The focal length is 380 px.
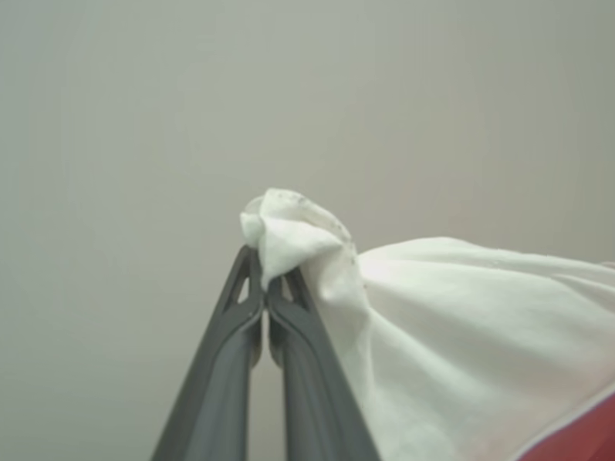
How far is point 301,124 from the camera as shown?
36.6 cm

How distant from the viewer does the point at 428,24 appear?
1.200 feet

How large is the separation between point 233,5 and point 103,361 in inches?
16.42

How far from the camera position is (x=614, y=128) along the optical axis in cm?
43.3

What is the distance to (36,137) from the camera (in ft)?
1.079

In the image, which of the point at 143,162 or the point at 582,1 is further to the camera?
the point at 582,1

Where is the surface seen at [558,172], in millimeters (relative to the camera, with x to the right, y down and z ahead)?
(259, -61, 426)

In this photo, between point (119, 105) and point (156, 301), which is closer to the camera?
point (119, 105)

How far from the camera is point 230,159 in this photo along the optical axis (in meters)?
0.364

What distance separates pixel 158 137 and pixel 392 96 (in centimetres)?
22.9

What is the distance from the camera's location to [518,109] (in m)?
0.399

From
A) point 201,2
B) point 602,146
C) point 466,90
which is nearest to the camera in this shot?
point 201,2

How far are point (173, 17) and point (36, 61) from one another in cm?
13.5

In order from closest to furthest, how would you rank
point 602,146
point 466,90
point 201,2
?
point 201,2 < point 466,90 < point 602,146

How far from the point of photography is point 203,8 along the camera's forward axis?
0.327 m

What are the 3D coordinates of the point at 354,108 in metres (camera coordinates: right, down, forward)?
(0.044, -0.119, 0.371)

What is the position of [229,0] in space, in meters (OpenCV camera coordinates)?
(-0.070, -0.211, 0.331)

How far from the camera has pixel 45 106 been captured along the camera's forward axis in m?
0.322

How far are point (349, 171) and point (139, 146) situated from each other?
0.212 meters

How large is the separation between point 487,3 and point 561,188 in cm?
20.5

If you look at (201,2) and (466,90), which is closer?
(201,2)

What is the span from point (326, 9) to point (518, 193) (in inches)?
10.75

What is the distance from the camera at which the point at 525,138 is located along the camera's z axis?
40.8cm
